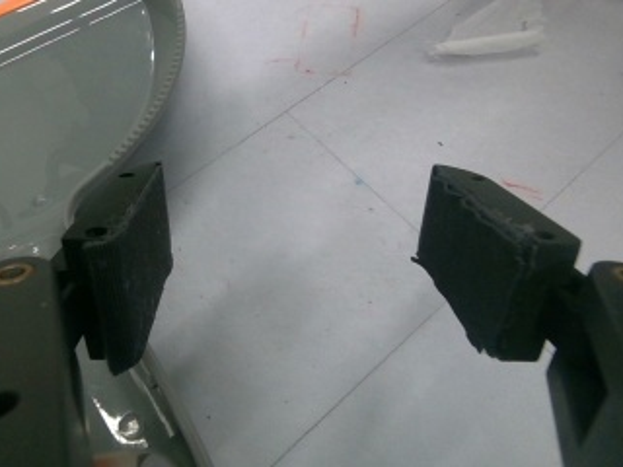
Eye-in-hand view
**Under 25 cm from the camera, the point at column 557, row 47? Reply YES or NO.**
YES.

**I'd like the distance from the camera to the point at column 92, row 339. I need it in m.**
0.079 m.

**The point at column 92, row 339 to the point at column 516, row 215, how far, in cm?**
8.6 cm.

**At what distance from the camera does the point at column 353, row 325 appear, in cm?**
13.6 cm.

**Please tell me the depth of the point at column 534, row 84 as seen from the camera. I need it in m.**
0.181 m.

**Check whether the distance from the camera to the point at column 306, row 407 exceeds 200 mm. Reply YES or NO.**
NO.

